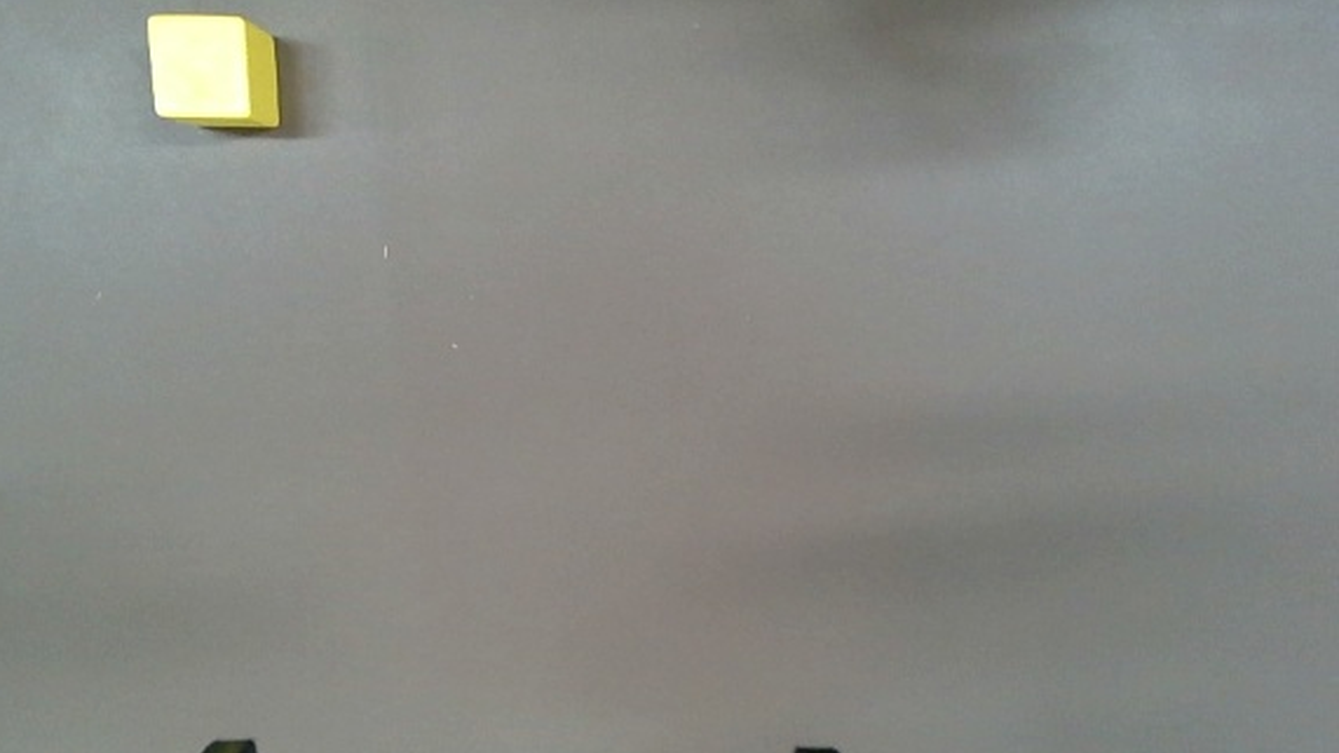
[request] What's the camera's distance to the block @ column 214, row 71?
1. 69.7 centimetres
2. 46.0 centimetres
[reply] 2
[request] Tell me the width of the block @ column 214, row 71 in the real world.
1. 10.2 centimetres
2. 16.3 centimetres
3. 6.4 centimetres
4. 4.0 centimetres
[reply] 3
